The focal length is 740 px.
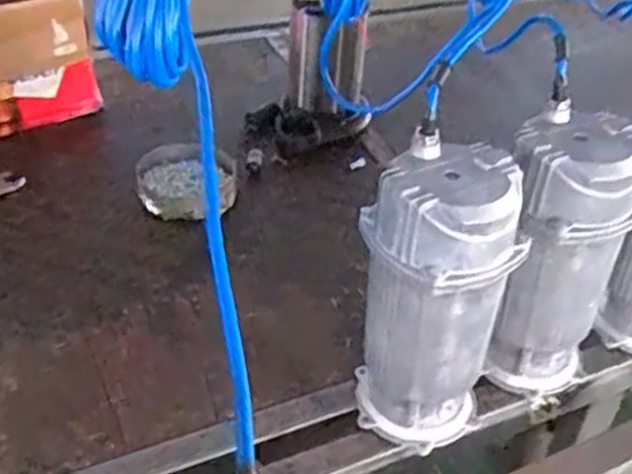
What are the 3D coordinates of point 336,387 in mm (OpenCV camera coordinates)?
(23, 168, 826)

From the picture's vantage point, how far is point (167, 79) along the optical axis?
66.8 cm

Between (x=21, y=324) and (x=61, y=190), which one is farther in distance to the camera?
(x=61, y=190)

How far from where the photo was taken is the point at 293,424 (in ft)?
2.582

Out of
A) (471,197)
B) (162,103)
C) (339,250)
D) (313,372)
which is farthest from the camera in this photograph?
(162,103)

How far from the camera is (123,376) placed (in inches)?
32.88

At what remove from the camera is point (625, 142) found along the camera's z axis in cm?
68.3

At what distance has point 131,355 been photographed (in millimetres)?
866

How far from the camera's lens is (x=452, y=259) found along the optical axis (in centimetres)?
61.3

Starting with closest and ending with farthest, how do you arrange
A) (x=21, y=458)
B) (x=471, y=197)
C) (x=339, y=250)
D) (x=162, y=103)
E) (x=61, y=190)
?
(x=471, y=197) < (x=21, y=458) < (x=339, y=250) < (x=61, y=190) < (x=162, y=103)

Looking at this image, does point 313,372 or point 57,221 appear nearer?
point 313,372

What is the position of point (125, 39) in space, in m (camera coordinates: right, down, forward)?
(-0.167, -0.173, 0.661)

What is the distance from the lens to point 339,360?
866 mm

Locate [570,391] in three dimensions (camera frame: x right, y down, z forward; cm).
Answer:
(30.3, 18.4, 87.2)

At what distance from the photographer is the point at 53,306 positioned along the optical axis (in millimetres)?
911

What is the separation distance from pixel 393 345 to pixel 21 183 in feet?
2.156

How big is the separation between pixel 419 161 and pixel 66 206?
0.622 m

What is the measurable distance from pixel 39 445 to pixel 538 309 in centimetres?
52.1

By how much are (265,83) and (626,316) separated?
84.0 cm

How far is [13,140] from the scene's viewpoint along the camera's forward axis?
48.36 inches

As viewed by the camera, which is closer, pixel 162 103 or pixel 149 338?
pixel 149 338

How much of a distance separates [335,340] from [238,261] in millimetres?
188

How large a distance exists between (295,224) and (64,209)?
13.13 inches
